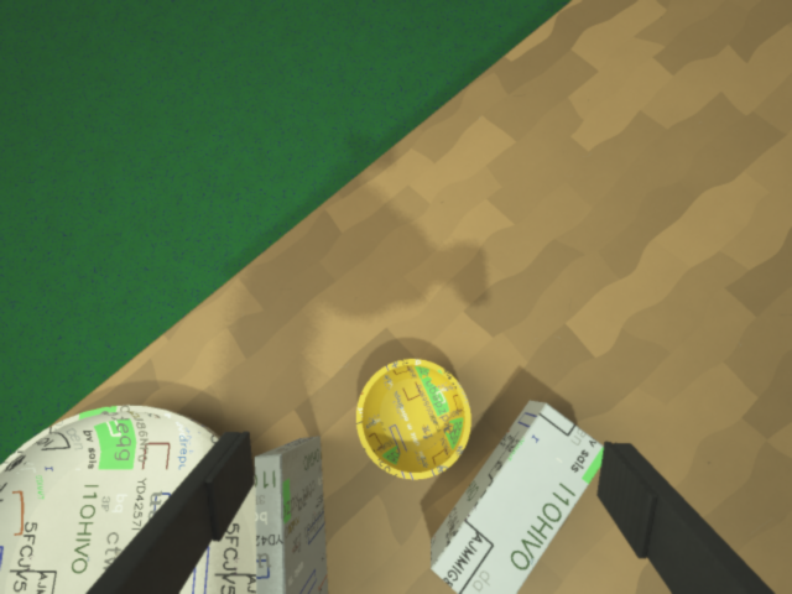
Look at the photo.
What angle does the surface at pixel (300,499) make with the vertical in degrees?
Approx. 0°.
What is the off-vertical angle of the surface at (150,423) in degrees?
Approx. 56°.
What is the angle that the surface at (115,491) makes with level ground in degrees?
Approx. 0°.
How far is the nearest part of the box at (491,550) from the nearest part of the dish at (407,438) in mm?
Approx. 18 mm.
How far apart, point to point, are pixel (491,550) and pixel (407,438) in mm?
Approx. 72 mm.
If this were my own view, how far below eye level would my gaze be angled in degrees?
Approx. 76°.
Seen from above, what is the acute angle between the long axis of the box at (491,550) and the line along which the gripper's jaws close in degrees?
Approx. 53°.
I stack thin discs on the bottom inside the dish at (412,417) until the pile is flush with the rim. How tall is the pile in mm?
Approx. 23 mm.
